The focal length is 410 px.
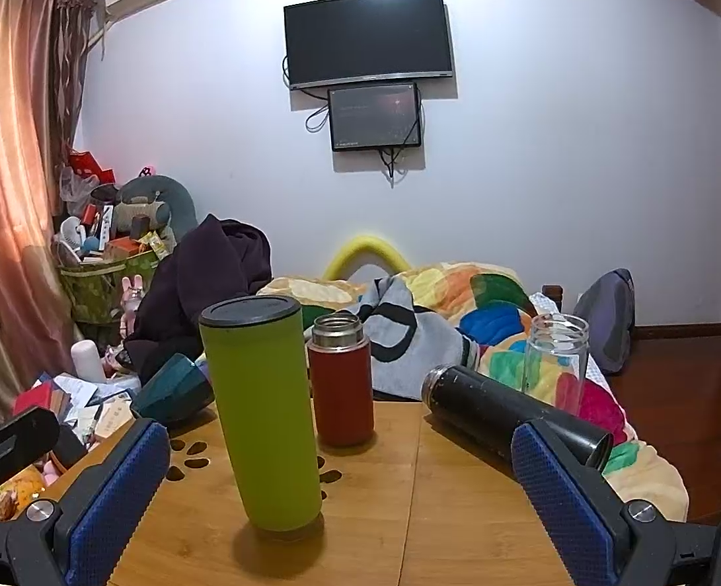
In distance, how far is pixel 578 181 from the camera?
1.687 m

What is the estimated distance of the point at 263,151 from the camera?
6.135 feet

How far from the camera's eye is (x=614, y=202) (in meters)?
1.681

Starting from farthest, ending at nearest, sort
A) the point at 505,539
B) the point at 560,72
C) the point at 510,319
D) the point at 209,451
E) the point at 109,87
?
the point at 109,87 → the point at 560,72 → the point at 510,319 → the point at 209,451 → the point at 505,539

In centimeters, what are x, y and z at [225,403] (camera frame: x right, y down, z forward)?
(-8.4, 6.9, 23.9)

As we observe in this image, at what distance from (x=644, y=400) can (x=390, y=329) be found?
137.4 cm

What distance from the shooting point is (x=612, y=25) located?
1399 mm

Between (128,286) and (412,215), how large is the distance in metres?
1.255

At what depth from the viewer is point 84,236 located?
1.754m

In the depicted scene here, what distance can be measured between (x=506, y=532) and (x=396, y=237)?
1.710m

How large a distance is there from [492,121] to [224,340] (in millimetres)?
1797

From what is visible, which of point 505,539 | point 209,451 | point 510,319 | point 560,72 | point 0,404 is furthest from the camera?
point 560,72

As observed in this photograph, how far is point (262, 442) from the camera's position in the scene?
0.790ft

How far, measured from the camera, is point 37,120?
1.534m

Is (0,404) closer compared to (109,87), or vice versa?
(0,404)

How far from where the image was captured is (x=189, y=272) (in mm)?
1088

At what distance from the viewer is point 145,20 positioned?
1.697 meters

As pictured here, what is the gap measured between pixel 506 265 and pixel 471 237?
0.722 ft

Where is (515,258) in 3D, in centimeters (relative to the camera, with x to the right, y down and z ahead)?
(73.9, -16.9, 185.2)

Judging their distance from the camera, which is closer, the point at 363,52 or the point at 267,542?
the point at 267,542

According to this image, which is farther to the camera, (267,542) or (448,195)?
(448,195)

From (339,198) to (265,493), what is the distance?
174.6 cm

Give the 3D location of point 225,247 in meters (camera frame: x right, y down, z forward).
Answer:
(-0.386, -0.132, 1.121)
